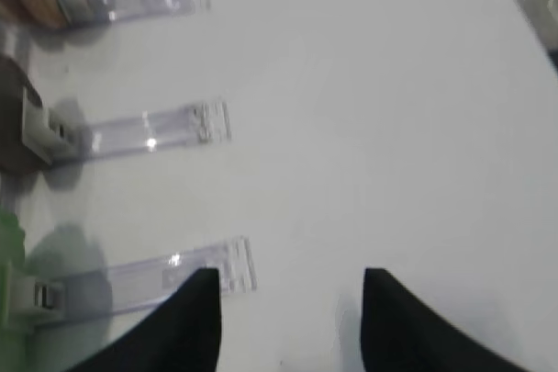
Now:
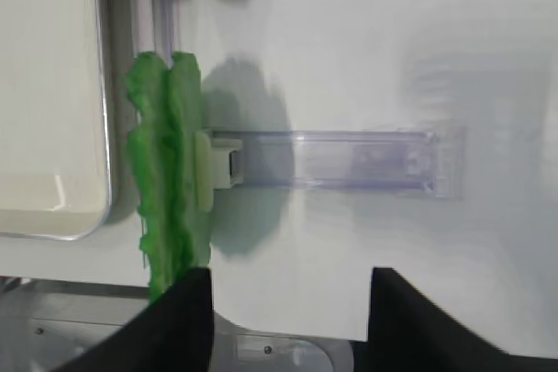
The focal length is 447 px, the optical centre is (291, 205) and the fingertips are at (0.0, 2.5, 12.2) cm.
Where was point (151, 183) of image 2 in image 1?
out of view
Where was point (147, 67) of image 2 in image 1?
out of view
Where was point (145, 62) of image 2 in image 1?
out of view
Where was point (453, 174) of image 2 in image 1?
[245, 274]
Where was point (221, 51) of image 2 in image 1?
[52, 223]
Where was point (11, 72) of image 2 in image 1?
out of view
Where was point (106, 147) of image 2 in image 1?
out of view
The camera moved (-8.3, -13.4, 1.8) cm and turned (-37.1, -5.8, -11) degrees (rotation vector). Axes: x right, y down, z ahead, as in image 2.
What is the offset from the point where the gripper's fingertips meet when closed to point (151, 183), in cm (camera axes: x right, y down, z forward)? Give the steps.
Match in image 1: out of view, so can't triangulate
Estimated depth ≈ 16.6 cm
Right of the camera = (x - centre x) · depth / focal length = (151 - 291) · 16.6 / 447 = -5.2 cm
Down from the camera = (y - centre y) · depth / focal length = (183 - 205) · 16.6 / 447 = -0.8 cm
Offset = (right, down, depth) - fingertips = (-5.2, -0.8, 16.6) - (0.0, 2.5, 12.2) = (-5.2, -3.3, 4.4) cm
Between the fingers? no
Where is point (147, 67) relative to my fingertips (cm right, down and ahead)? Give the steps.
Match in image 1: out of view, so can't triangulate
Estimated depth ≈ 17.4 cm
Right of the camera = (x - centre x) · depth / focal length = (147 - 291) · 17.4 / 447 = -5.6 cm
Down from the camera = (y - centre y) · depth / focal length = (67 - 205) · 17.4 / 447 = -5.4 cm
Offset = (right, down, depth) - fingertips = (-5.6, -5.4, 17.4) - (0.0, 2.5, 12.2) = (-5.6, -7.9, 5.2) cm
Between the fingers? no
